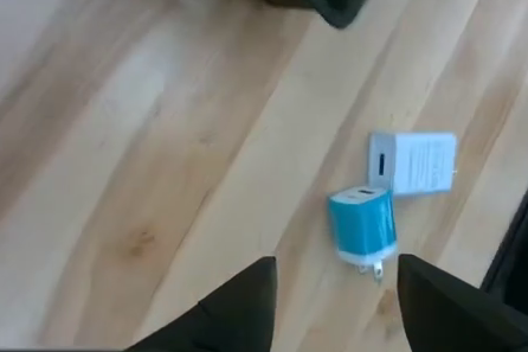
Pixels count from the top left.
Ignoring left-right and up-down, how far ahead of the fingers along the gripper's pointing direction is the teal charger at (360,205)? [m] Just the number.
0.083
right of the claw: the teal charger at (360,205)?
yes
